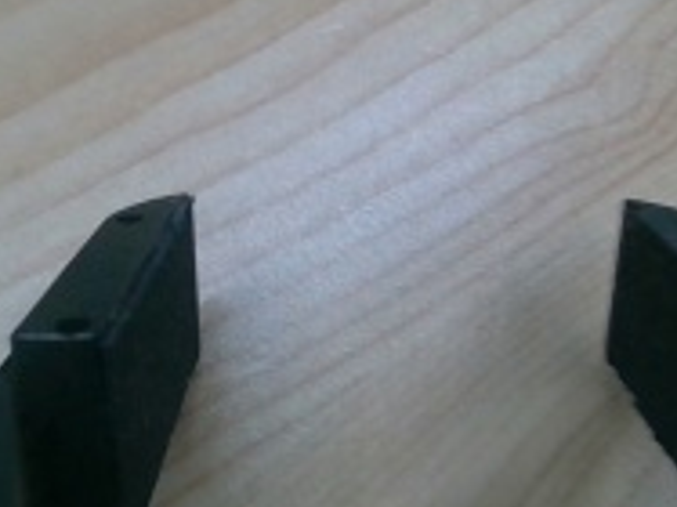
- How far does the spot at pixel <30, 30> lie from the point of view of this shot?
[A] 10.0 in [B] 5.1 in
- [B] 5.1 in
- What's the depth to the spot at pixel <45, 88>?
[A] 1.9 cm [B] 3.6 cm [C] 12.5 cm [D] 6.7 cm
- [C] 12.5 cm
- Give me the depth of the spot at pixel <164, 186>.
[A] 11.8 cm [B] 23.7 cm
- [A] 11.8 cm
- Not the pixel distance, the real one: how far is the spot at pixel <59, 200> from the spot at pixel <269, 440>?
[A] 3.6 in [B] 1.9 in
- [B] 1.9 in
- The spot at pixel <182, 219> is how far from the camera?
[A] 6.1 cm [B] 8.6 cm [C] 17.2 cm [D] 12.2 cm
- [B] 8.6 cm
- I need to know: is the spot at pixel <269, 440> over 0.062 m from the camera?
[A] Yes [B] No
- [A] Yes
